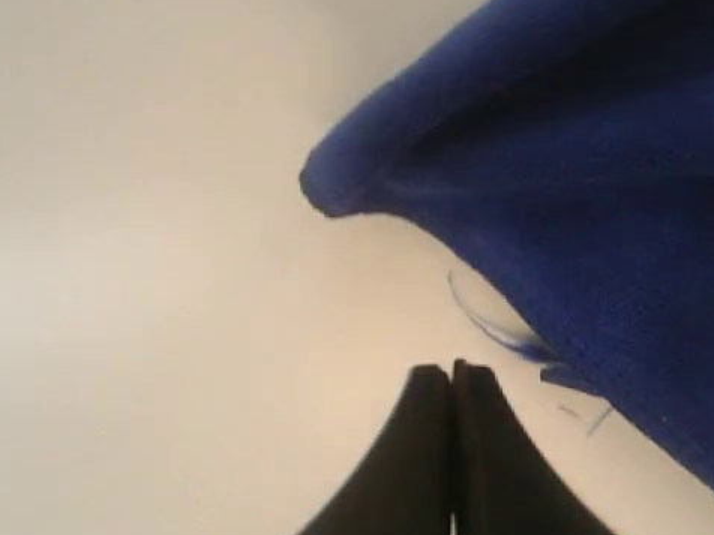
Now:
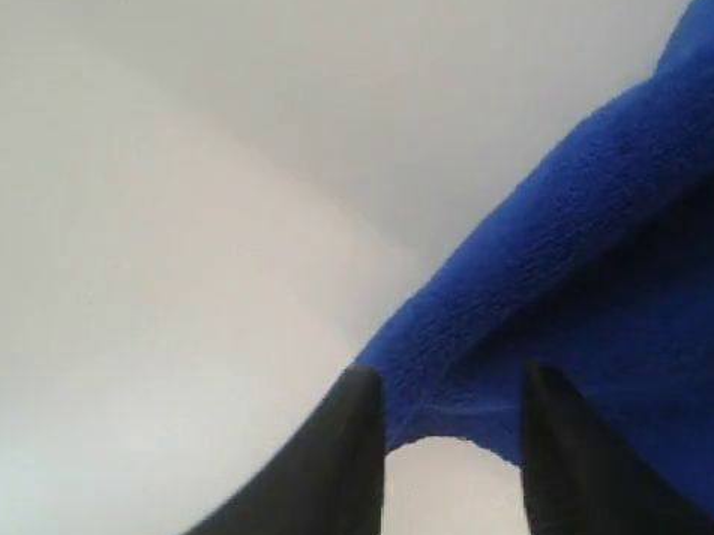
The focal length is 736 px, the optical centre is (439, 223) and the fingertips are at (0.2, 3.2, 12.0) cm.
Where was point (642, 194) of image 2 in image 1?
[594, 14]
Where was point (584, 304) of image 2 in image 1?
[523, 104]
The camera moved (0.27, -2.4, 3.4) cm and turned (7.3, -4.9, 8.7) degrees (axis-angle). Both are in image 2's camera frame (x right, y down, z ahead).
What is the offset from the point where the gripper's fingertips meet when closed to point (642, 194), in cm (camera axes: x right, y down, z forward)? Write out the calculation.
Match in image 1: (594, 14)
Lens distortion: small
With the camera's turn undone = (594, 14) rotated by (-7.3, 4.9, -8.7) degrees = (629, 84)
Parallax in y = 84 - 194 = -110 px
Pixels from centre = 84 - 223 = -139 px
Depth = (focal length * move down - pixels from centre * move ahead) / parallax = (736 * (-2.4) - (-139) * 3.4) / (-110) = (-1766.4 - (-472.6)) / (-110) = -1293.8 / (-110) = 11.8 cm
Right of the camera = (x - centre x) * depth / focal length = (642 - 439) * 11.8 / 736 = 3.3 cm
Down from the camera = (y - centre y) * depth / focal length = (194 - 223) * 11.8 / 736 = -0.5 cm
Offset = (right, down, depth) - fingertips = (3.3, -0.5, 11.8) - (0.2, 3.2, 12.0) = (3.1, -3.7, -0.2) cm
Would closing now pinch that exact spot? no
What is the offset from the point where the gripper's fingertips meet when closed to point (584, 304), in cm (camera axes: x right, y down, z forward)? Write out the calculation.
Match in image 1: (523, 104)
Lens distortion: small
With the camera's turn undone = (523, 104) rotated by (-7.3, 4.9, -8.7) degrees = (574, 182)
Parallax in y = 182 - 304 = -122 px
Pixels from centre = 182 - 223 = -41 px
Depth = (focal length * move down - pixels from centre * move ahead) / parallax = (736 * (-2.4) - (-41) * 3.4) / (-122) = (-1766.4 - (-139.4)) / (-122) = -1627 / (-122) = 13.3 cm
Right of the camera = (x - centre x) * depth / focal length = (584 - 439) * 13.3 / 736 = 2.6 cm
Down from the camera = (y - centre y) * depth / focal length = (304 - 223) * 13.3 / 736 = 1.5 cm
Offset = (right, down, depth) - fingertips = (2.6, 1.5, 13.3) - (0.2, 3.2, 12.0) = (2.4, -1.7, 1.3) cm
Would closing now pinch that exact spot? no
